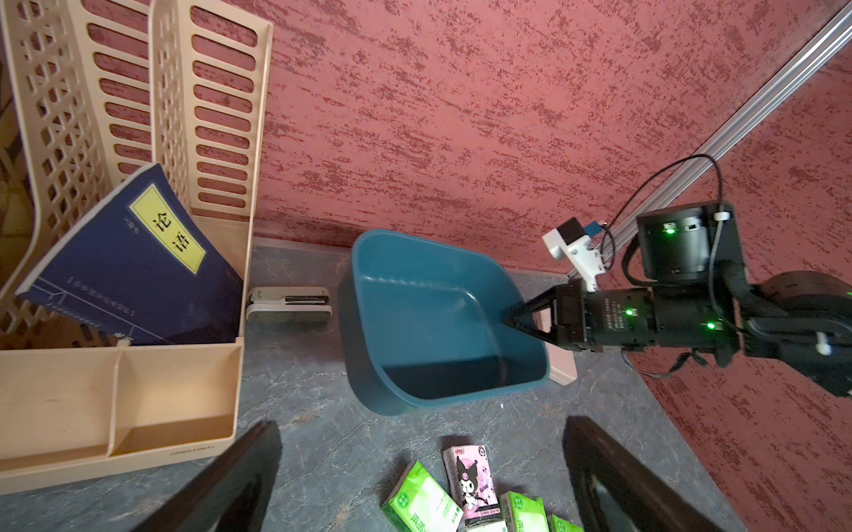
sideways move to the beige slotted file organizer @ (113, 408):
235 mm to the left
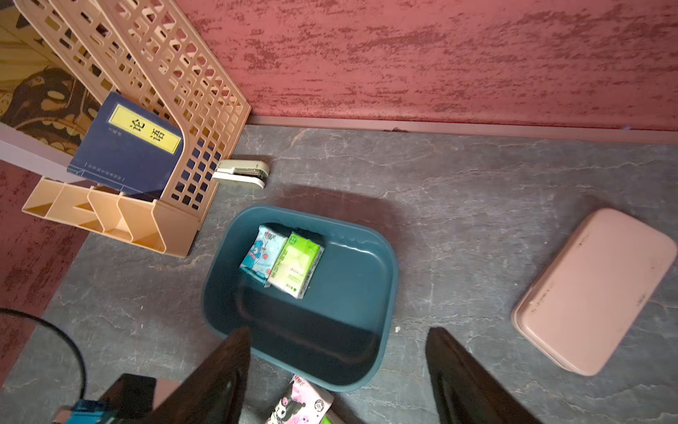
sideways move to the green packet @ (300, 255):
50 mm to the left
